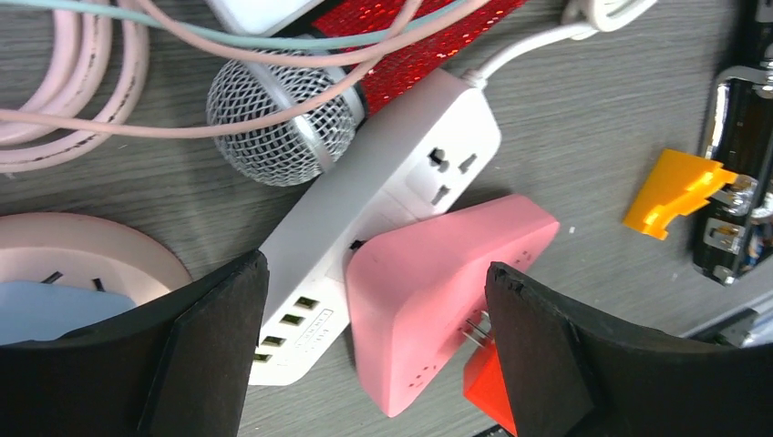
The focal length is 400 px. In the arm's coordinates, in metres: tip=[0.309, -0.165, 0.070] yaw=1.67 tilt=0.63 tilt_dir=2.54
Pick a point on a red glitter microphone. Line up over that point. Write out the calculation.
Red glitter microphone: pixel (336, 22)
Spot straight below the gripper: (378, 267)
Gap right in the image ~ -0.007 m
Gap up in the image ~ 0.085 m
Image right, in the arm's axes = (cos(yaw), sin(yaw)) = (cos(1.67), sin(1.67)) = (-0.099, 0.995)
Image up, in the arm's axes = (-sin(yaw), cos(yaw)) = (-0.995, -0.099)
Move = gap right * image right + gap up * image up = -0.007 * (-0.099, 0.995) + 0.085 * (-0.995, -0.099) = (-0.084, -0.015) m
Target = tip + move = (0.309, -0.165) + (-0.084, -0.015) = (0.225, -0.180) m
Distance to move = sqrt((-0.084)**2 + (-0.015)**2) = 0.085 m
Lined up before moving (within 0.02 m)? 0.085 >= 0.02, so no
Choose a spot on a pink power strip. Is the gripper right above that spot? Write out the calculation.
Pink power strip: pixel (417, 269)
Spot straight below the gripper: (378, 267)
Gap right in the image ~ 0.013 m
Gap up in the image ~ 0.001 m
Image right, in the arm's axes = (cos(yaw), sin(yaw)) = (cos(1.67), sin(1.67)) = (-0.099, 0.995)
Image up, in the arm's axes = (-sin(yaw), cos(yaw)) = (-0.995, -0.099)
Move = gap right * image right + gap up * image up = 0.013 * (-0.099, 0.995) + 0.001 * (-0.995, -0.099) = (-0.002, 0.013) m
Target = tip + move = (0.309, -0.165) + (-0.002, 0.013) = (0.307, -0.152) m
Distance to move = sqrt((-0.002)**2 + 0.013**2) = 0.013 m
Lined up (within 0.02 m)? 0.013 < 0.02, so yes
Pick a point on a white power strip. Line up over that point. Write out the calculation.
White power strip: pixel (425, 145)
Spot straight below the gripper: (378, 267)
Gap right in the image ~ 0.025 m
Gap up in the image ~ 0.043 m
Image right, in the arm's axes = (cos(yaw), sin(yaw)) = (cos(1.67), sin(1.67)) = (-0.099, 0.995)
Image up, in the arm's axes = (-sin(yaw), cos(yaw)) = (-0.995, -0.099)
Move = gap right * image right + gap up * image up = 0.025 * (-0.099, 0.995) + 0.043 * (-0.995, -0.099) = (-0.045, 0.021) m
Target = tip + move = (0.309, -0.165) + (-0.045, 0.021) = (0.264, -0.144) m
Distance to move = sqrt((-0.045)**2 + 0.021**2) = 0.050 m
Lined up before moving (within 0.02 m)? 0.050 >= 0.02, so no
